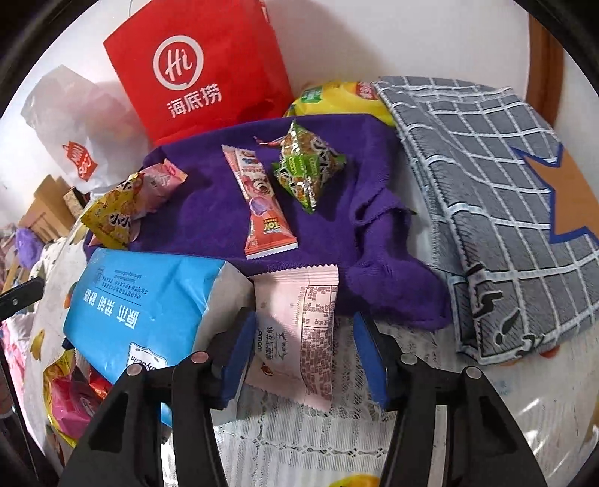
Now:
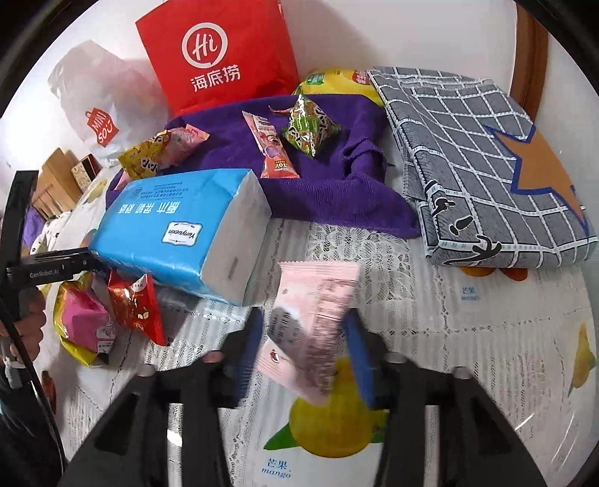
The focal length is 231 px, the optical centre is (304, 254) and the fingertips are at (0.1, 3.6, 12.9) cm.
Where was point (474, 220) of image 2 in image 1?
[521, 314]
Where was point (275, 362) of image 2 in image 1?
out of view
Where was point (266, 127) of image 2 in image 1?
[252, 167]
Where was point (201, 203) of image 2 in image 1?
[162, 320]
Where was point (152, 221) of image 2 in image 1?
[115, 331]
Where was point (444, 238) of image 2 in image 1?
[488, 354]
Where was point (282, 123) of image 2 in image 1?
[272, 156]
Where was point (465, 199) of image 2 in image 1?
[513, 282]
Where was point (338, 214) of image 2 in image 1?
[350, 305]
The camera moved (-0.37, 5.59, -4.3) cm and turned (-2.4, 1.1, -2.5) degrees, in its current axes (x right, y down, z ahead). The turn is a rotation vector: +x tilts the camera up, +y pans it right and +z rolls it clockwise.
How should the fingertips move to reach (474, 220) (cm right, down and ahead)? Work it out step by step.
In image 1: (521, 314)
Lens distortion: too large to triangulate
Depth ≈ 12.4 cm
Right of the camera ≈ 11.5 cm
Down from the camera ≈ -2.3 cm
From the fingertips = (right, down, depth) − fingertips = (11.5, -2.3, 12.4) − (0.1, 3.6, 12.9) = (11.4, -5.9, -0.5) cm
Between the fingers? no
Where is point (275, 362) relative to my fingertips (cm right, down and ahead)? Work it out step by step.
In image 1: out of view, so can't triangulate
Depth ≈ 11.5 cm
Right of the camera ≈ -1.6 cm
Down from the camera ≈ 5.8 cm
From the fingertips = (right, down, depth) − fingertips = (-1.6, 5.8, 11.5) − (0.1, 3.6, 12.9) = (-1.7, 2.2, -1.4) cm
Between the fingers? maybe
